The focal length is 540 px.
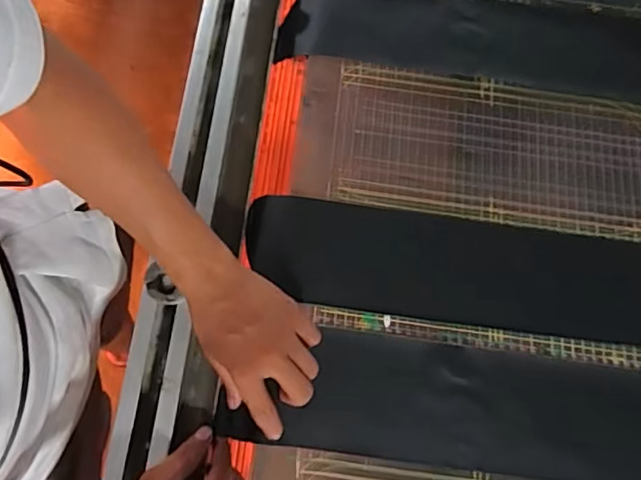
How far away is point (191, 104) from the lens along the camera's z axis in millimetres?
553

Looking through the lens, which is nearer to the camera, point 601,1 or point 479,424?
point 479,424

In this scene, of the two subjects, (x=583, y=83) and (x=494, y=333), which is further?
(x=583, y=83)

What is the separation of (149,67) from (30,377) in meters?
1.229

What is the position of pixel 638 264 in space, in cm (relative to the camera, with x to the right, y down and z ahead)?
(31.9, 1.9, 58.1)

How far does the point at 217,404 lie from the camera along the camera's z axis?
515 mm

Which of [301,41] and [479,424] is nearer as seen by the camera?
[479,424]

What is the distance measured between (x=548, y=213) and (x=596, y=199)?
5.6 cm

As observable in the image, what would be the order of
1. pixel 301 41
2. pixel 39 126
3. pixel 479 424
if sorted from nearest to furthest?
pixel 39 126
pixel 479 424
pixel 301 41

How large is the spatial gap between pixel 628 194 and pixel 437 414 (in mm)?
311

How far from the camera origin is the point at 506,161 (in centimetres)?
59.1

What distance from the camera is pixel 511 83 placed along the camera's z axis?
0.605m

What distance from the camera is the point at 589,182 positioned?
1.957 ft

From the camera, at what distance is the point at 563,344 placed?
1.845 feet

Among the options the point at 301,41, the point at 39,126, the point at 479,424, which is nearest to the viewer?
the point at 39,126

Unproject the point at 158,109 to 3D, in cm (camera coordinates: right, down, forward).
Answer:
(-46.4, -37.8, 148.3)

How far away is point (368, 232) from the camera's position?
0.567m

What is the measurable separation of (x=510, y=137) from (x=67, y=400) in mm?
523

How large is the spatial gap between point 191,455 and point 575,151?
1.601 feet

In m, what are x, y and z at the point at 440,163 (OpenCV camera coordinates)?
(0.126, -0.086, 0.582)

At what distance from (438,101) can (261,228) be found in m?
0.241

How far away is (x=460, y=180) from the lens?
1.912ft

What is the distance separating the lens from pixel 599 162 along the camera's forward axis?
602mm
